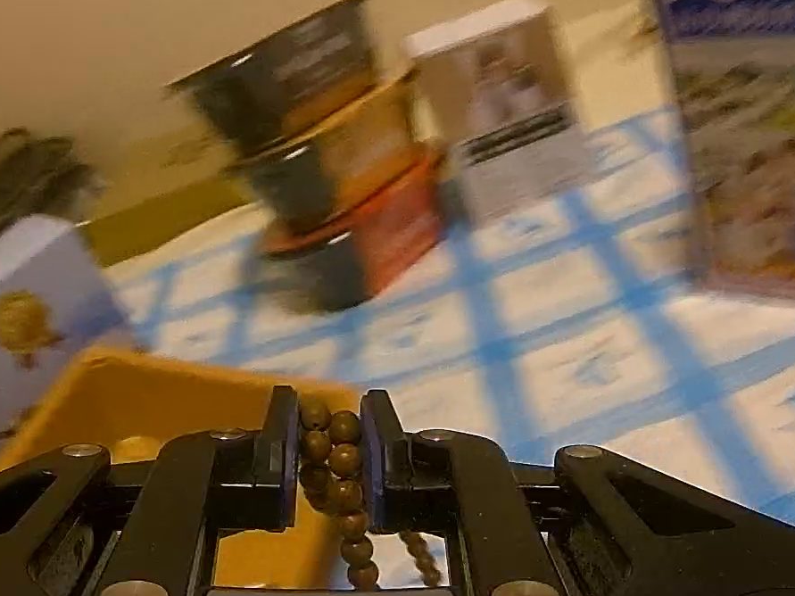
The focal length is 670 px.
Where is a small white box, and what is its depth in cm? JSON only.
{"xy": [496, 88], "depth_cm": 58.6}
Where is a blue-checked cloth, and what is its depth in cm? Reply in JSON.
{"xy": [550, 326], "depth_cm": 47.2}
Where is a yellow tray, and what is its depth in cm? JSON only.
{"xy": [129, 402], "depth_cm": 46.6}
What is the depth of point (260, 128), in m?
0.55
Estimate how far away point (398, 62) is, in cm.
62.2
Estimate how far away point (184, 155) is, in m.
1.06
